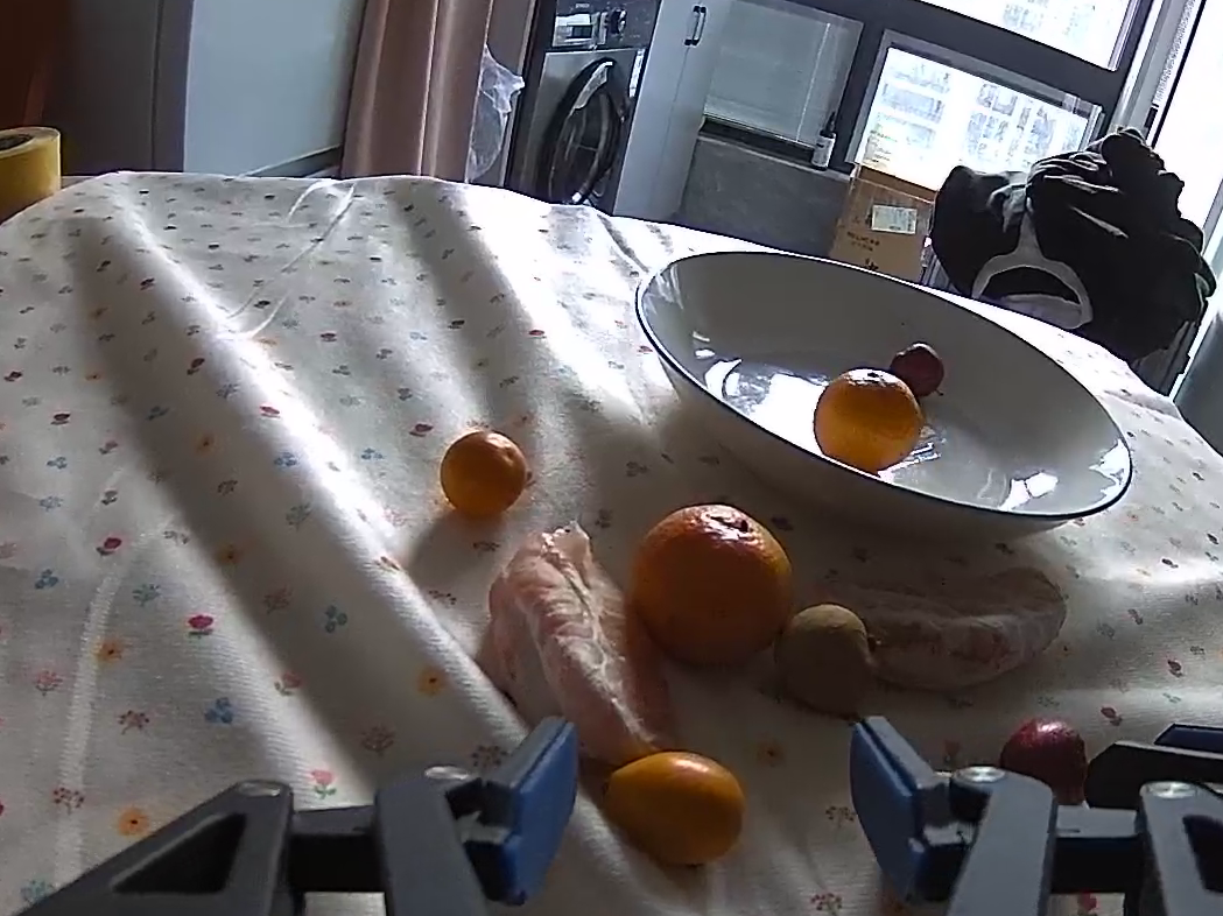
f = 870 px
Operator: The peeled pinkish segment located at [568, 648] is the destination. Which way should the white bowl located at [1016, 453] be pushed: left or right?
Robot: left
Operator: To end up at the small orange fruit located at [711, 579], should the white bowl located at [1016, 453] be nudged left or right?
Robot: left
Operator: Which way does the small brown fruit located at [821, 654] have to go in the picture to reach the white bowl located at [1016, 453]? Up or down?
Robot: up
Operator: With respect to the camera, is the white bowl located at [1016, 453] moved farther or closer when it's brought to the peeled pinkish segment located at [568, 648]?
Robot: closer
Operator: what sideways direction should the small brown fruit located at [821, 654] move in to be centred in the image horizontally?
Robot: left
